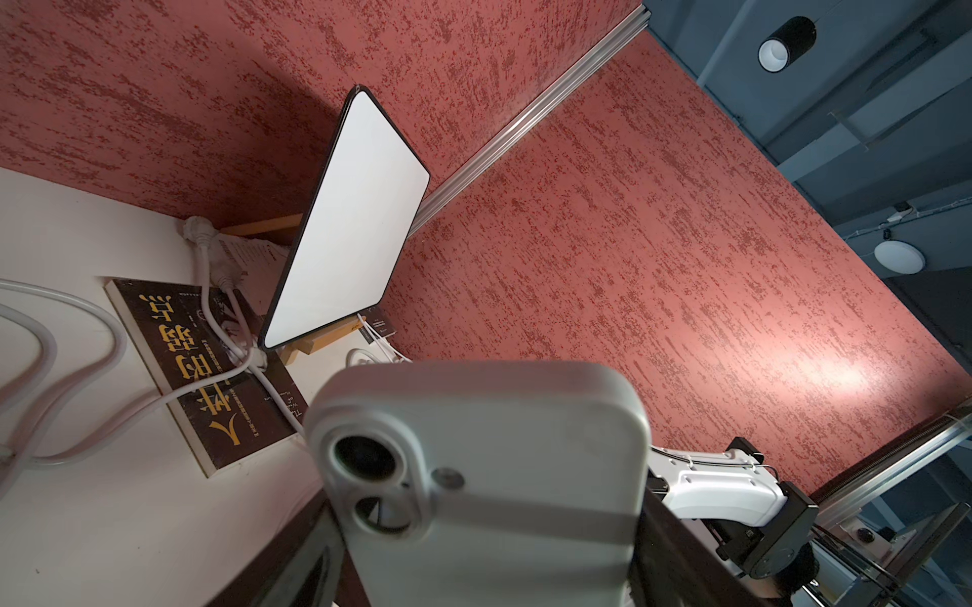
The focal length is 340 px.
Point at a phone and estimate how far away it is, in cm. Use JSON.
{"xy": [430, 466], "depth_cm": 6.9}
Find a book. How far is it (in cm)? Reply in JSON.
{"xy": [231, 420], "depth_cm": 34.8}
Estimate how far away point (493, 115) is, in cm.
76.1
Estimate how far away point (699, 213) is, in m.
0.78
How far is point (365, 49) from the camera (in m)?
0.46
